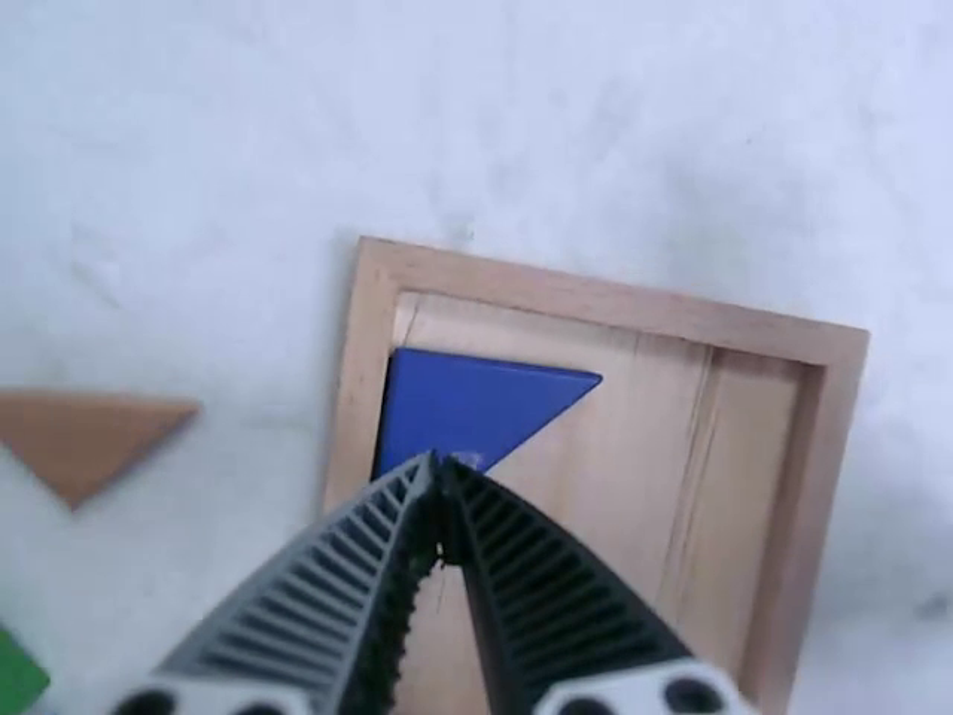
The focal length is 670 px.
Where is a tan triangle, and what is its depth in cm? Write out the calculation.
Position in the image: (81, 435)
Opposite edges: (95, 495), (100, 393)
Span in pixels = sqrt((100 - 95)^2 + (495 - 393)^2) = 102 px
Physical span ≈ 2.2 cm
Depth = focal length * physical span / span in pixels = 670 * 2.2 / 102 = 14.5 cm
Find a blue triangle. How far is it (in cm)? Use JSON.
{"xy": [471, 404], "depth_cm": 15.1}
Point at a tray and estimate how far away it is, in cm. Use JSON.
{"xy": [596, 298], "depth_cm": 15.1}
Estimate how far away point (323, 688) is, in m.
0.08
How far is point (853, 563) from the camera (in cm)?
16.6
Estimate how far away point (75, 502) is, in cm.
14.5
